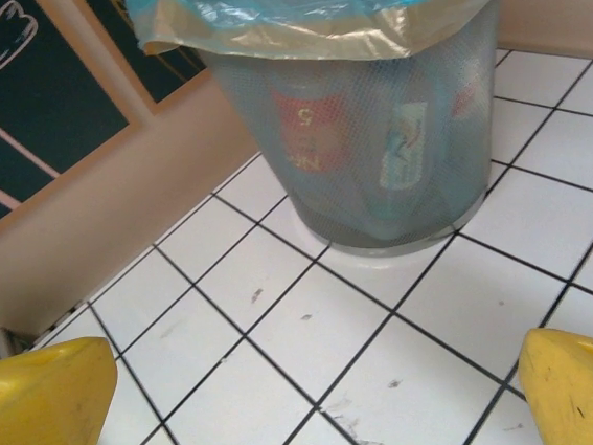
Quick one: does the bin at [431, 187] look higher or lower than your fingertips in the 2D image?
Higher
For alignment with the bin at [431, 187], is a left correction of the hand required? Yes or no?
No
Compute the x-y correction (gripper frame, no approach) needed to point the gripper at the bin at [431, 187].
Right: 10.3 cm, then down: 7.1 cm
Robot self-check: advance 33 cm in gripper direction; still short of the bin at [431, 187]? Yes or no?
No
